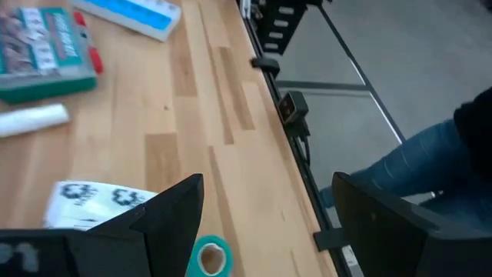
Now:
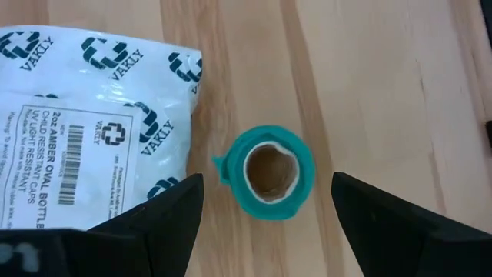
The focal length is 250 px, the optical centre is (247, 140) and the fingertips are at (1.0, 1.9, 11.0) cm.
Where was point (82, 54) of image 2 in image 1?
[112, 197]
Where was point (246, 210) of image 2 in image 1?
out of view
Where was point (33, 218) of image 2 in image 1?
out of view
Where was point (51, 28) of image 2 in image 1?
[93, 183]
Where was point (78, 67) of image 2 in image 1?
[109, 204]
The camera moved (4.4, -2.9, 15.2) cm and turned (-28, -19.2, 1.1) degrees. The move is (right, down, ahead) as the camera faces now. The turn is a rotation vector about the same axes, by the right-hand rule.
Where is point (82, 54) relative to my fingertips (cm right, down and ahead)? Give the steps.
Same point in image 1: (112, 197)
Lens distortion: small
With the camera's turn undone = (112, 197) rotated by (28, 19.2, -1.1) degrees = (207, 73)
Parallax in x = 207 − 82 = 125 px
Pixels from centre = 207 − 247 = -40 px
Depth = (focal length × move right − pixels from centre × move ahead) / parallax = (250 × 4.4 − (-40) × 15.2) / 125 = (1100 − (-608)) / 125 = 1708 / 125 = 13.7 cm
Right of the camera ≈ -9.2 cm
Down from the camera ≈ -4.8 cm
Offset = (right, down, depth) − fingertips = (-9.2, -4.8, 13.7) − (1.0, 1.9, 11.0) = (-10.2, -6.7, 2.7) cm
Would closing now pinch that exact spot? no
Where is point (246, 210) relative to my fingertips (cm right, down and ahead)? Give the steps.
Same point in image 1: out of view, so can't triangulate
Depth ≈ 12.7 cm
Right of the camera = (x − centre x) × depth / focal length = (246 − 247) × 12.7 / 250 = -0.1 cm
Down from the camera = (y − centre y) × depth / focal length = (210 − 140) × 12.7 / 250 = 3.6 cm
Offset = (right, down, depth) − fingertips = (-0.1, 3.6, 12.7) − (1.0, 1.9, 11.0) = (-1.1, 1.7, 1.7) cm
Would closing now pinch that exact spot? no
